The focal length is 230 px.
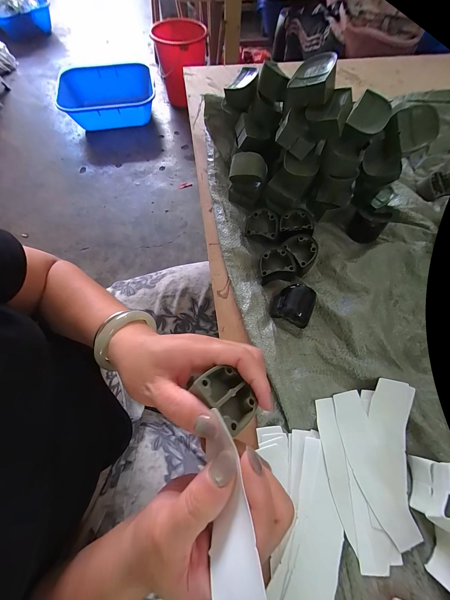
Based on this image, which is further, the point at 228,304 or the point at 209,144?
the point at 209,144

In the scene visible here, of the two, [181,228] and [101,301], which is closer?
[101,301]

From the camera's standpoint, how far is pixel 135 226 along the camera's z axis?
1207mm

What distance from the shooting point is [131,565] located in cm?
15.2

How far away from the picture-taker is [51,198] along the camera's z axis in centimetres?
143.0

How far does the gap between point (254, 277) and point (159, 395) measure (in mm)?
206

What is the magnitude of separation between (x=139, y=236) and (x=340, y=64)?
1.003 metres

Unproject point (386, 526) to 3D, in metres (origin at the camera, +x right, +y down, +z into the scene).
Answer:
(0.152, 0.214, 0.213)

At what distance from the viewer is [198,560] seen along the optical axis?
0.423 feet

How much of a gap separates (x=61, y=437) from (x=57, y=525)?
81 mm

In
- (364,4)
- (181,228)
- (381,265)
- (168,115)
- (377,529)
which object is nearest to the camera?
(377,529)

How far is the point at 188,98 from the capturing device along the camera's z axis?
494 mm

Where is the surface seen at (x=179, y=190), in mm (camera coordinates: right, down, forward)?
(-268, -647, 1333)

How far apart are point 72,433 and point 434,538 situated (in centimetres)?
39.6

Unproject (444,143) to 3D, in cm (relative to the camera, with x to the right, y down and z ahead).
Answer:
(38.0, -27.0, 38.9)

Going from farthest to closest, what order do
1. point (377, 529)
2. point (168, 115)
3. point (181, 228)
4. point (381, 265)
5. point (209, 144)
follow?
1. point (168, 115)
2. point (181, 228)
3. point (209, 144)
4. point (381, 265)
5. point (377, 529)

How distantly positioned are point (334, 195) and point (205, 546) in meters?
0.392

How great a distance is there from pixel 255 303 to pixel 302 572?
0.252 metres

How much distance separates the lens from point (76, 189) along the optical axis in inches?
55.58

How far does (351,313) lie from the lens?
0.276m

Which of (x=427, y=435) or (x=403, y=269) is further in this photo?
(x=403, y=269)

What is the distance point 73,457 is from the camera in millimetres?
273

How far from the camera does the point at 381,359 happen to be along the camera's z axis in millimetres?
267
